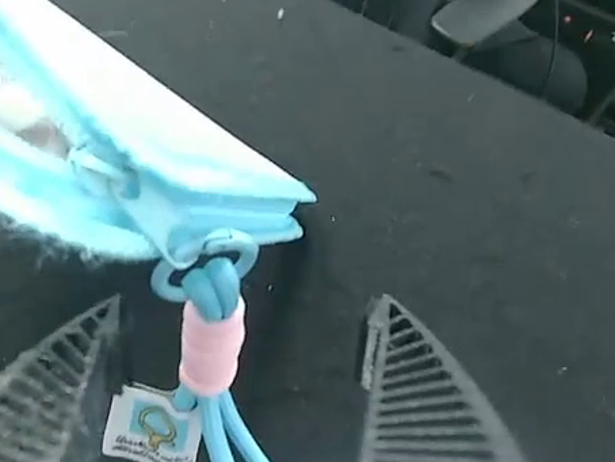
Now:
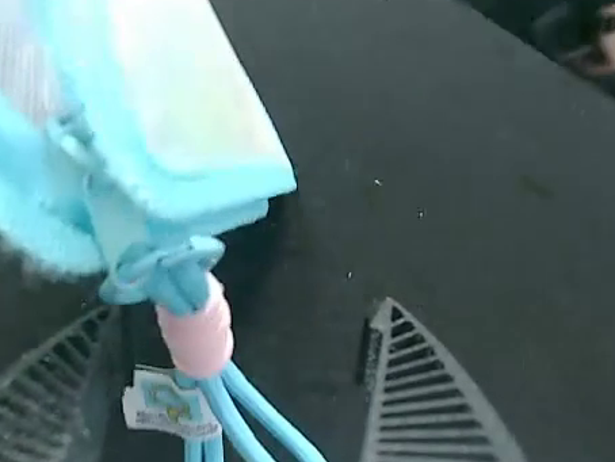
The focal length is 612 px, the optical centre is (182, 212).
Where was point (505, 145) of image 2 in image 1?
[410, 142]
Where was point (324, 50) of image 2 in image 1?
[227, 78]
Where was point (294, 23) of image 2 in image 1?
[195, 56]
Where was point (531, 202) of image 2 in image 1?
[440, 192]
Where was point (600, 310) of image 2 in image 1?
[519, 285]
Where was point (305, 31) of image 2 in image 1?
[207, 62]
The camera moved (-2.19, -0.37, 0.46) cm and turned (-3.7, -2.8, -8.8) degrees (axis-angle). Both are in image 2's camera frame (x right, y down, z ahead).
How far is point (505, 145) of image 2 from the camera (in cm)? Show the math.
Same point in image 1: (410, 142)
Lens distortion: small
With the camera's turn undone = (410, 142) rotated by (3.7, 2.8, 8.8) degrees = (458, 139)
Parallax in x = 458 - 505 = -47 px
Pixels from centre = 458 - 182 = 276 px
Depth = (focal length * move right - pixels from centre * move ahead) / parallax = (612 * (-2.19) - 276 * 0.46) / (-47) = (-1340.28 - 126.96) / (-47) = -1467.24 / (-47) = 31.2 cm
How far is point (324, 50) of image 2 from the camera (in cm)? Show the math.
Same point in image 1: (227, 78)
Lens distortion: small
With the camera's turn undone = (227, 78) rotated by (3.7, 2.8, 8.8) degrees = (282, 46)
Parallax in x = 282 - 324 = -42 px
Pixels from centre = 282 - 182 = 100 px
Depth = (focal length * move right - pixels from centre * move ahead) / parallax = (612 * (-2.19) - 100 * 0.46) / (-42) = (-1340.28 - 46) / (-42) = -1386.28 / (-42) = 33.0 cm
